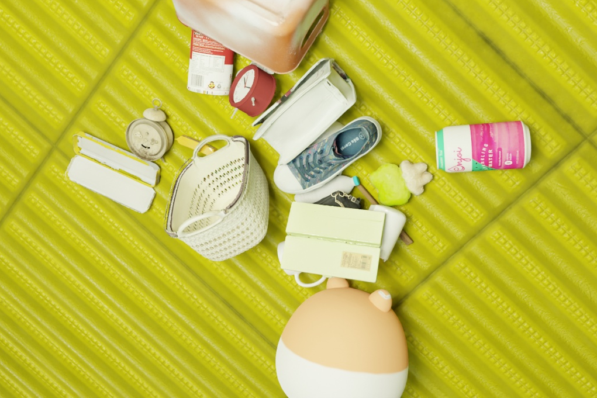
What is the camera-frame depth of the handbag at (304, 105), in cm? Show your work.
Edge pixels: (254, 140), (336, 62)
Real size across the view ~ 21.4 cm
Size in pixels = sqrt((336 - 254)**2 + (140 - 62)**2) = 113 px
Focal length ~ 540 px
Distance = focal length * real size / size in pixels = 540 * 21.4 / 113 = 102.3 cm
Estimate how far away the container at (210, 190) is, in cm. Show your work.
Edge pixels: (218, 134), (218, 261)
Real size across the view ~ 24.8 cm
Size in pixels = 261 - 134 = 127 px
Distance = focal length * real size / size in pixels = 540 * 24.8 / 127 = 105.4 cm
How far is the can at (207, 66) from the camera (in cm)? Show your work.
Edge pixels: (207, 36), (207, 94)
Real size across the view ~ 11.4 cm
Size in pixels = 94 - 36 = 58 px
Distance = focal length * real size / size in pixels = 540 * 11.4 / 58 = 106.1 cm
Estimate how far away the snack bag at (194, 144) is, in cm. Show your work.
Edge pixels: (177, 137), (213, 152)
Real size across the view ~ 8.3 cm
Size in pixels = sqrt((213 - 177)**2 + (152 - 137)**2) = 39 px
Distance = focal length * real size / size in pixels = 540 * 8.3 / 39 = 114.9 cm
